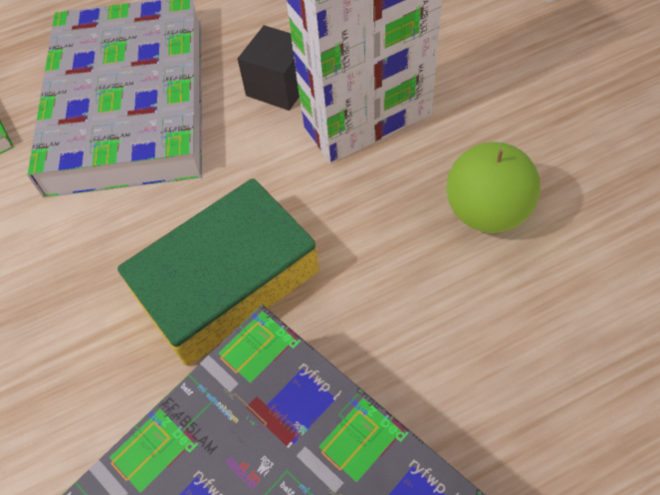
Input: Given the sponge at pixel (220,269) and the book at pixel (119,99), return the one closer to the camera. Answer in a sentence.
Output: Depth-wise, of the sponge at pixel (220,269) and the book at pixel (119,99), the nearer is the sponge.
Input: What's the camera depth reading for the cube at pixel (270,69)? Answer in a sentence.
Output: The distance from the camera to the cube at pixel (270,69) is 518 millimetres.
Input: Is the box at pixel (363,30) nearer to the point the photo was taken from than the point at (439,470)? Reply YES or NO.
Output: NO
